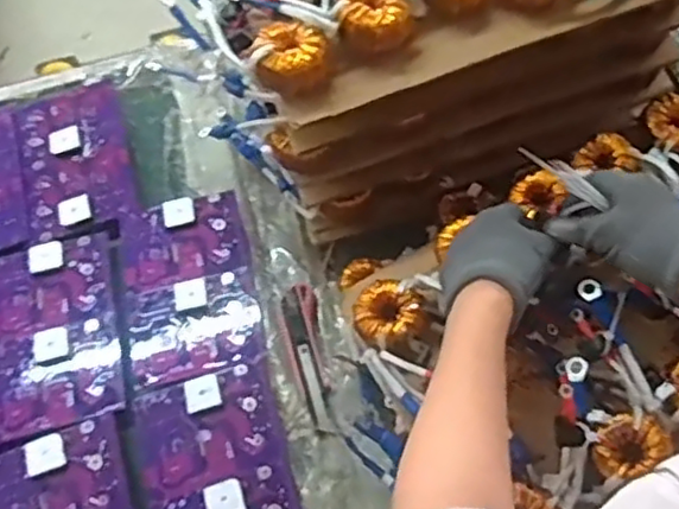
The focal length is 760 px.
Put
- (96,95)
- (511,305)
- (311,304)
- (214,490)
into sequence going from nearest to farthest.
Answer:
(511,305) → (214,490) → (311,304) → (96,95)

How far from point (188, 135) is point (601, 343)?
0.540 m

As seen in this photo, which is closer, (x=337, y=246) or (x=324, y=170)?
(x=324, y=170)

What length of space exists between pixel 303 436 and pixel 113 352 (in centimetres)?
20.4

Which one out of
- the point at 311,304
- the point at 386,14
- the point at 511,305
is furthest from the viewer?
the point at 311,304

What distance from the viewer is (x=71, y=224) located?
835mm

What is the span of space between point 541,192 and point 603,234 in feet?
0.392

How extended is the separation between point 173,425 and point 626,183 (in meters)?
0.457

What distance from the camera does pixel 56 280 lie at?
81.3 centimetres

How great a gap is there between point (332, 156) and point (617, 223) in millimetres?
261

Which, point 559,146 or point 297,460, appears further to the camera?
point 559,146

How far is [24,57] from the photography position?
111.4cm

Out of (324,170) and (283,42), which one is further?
(324,170)

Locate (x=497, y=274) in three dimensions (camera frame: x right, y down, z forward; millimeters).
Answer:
(117, 14, 554)

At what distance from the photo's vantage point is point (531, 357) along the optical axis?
0.636 m

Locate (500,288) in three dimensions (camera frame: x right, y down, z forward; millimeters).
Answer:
(118, 24, 547)

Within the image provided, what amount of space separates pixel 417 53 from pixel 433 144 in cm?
11.8

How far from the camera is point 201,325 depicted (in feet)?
2.524

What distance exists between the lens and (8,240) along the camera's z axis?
33.27 inches

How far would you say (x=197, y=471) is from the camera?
2.301ft

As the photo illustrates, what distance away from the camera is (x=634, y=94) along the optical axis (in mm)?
767

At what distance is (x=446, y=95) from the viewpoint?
677 millimetres

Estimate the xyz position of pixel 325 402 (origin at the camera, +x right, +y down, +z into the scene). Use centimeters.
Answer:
(-1.1, 14.2, 74.7)
